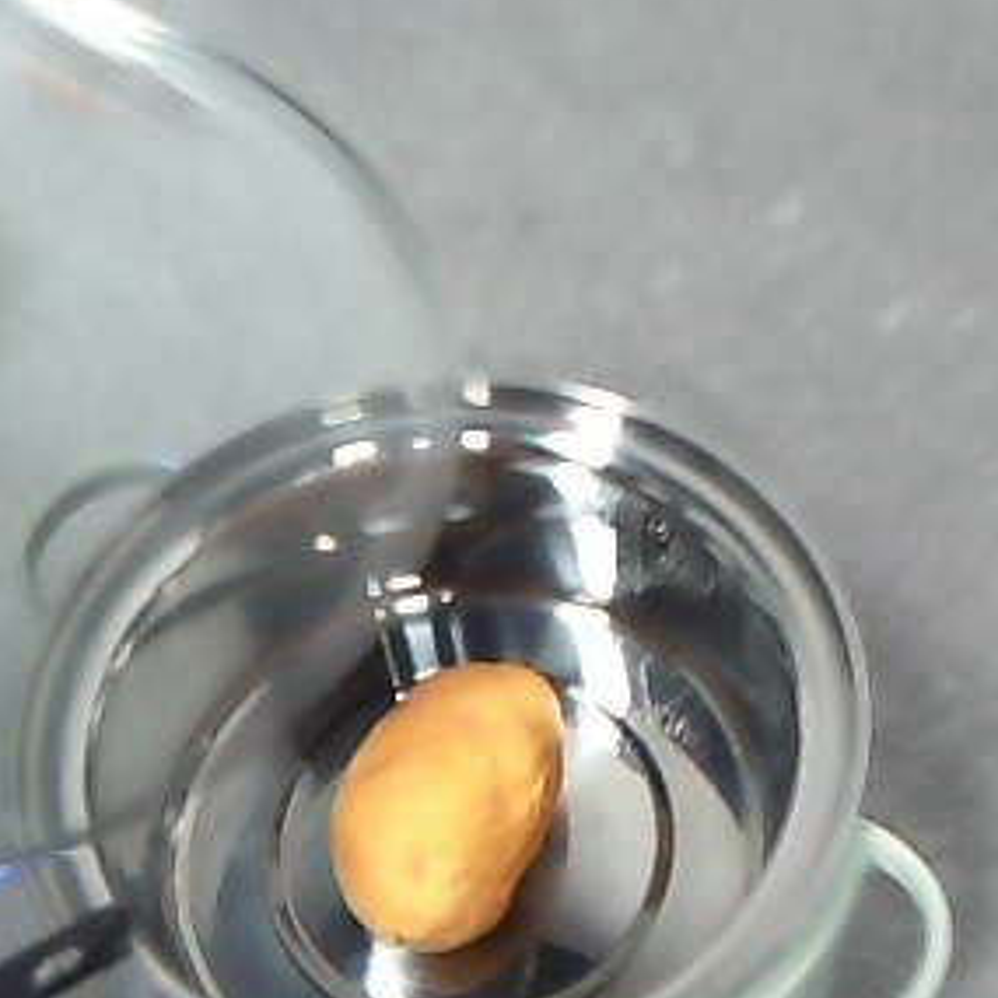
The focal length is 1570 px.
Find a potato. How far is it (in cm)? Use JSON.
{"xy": [446, 807], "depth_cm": 46.0}
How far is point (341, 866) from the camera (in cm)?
47.0
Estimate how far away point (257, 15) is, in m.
0.83
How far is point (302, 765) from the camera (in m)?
0.54
